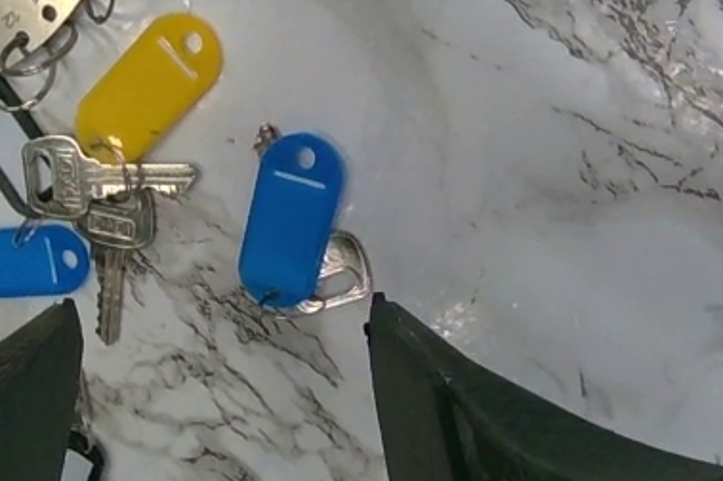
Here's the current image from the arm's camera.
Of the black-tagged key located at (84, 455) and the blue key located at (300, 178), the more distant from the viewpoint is the black-tagged key.
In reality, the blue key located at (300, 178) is 2.2 cm wide.
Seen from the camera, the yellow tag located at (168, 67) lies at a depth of 19.8 cm.
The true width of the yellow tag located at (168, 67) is 2.2 cm.
